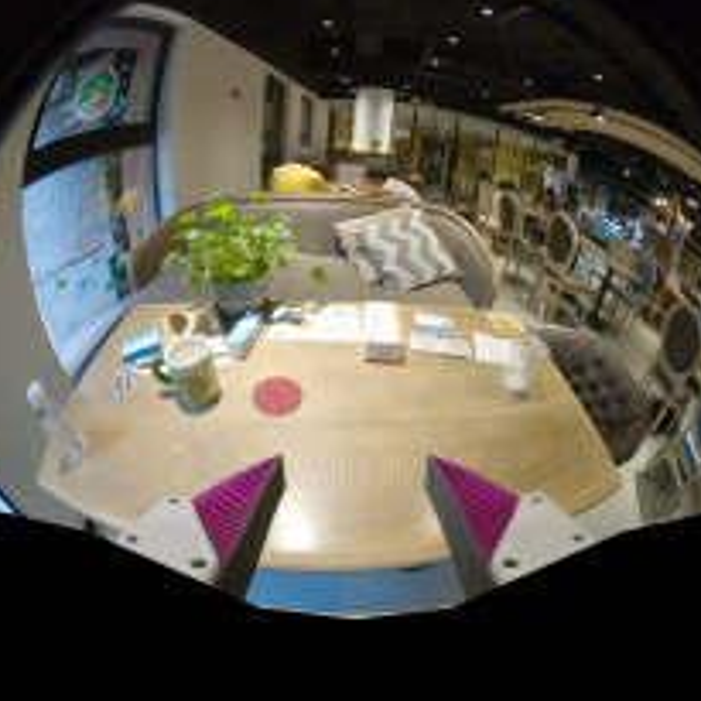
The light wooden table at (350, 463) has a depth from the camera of 16.2 in.
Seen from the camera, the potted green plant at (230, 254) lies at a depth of 21.6 in.
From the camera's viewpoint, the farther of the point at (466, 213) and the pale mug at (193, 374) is the point at (466, 213).
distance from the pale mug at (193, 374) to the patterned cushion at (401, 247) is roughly 45.3 in
